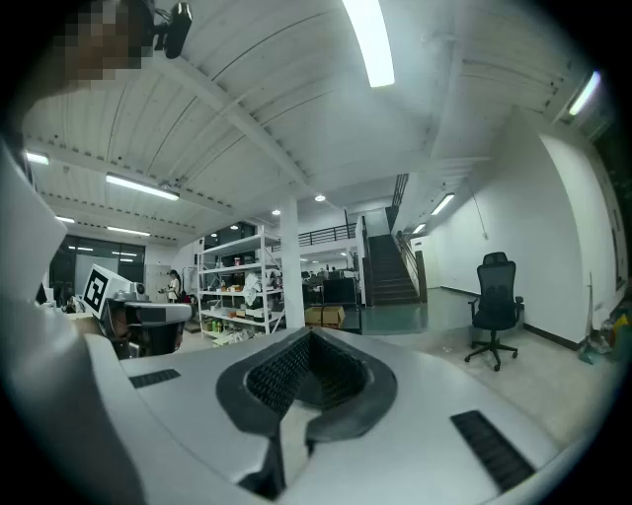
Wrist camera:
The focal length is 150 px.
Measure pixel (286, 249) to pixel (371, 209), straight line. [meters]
Approx. 7.787 meters.

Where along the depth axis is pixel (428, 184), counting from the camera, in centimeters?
Approx. 238.0 centimeters.

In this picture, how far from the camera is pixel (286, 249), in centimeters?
Approx. 243.5 centimeters.

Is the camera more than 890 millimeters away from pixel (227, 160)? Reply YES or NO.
YES.

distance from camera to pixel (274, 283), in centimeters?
Approx. 250.9 centimeters.

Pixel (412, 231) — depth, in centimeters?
Approx. 501.8 centimeters.

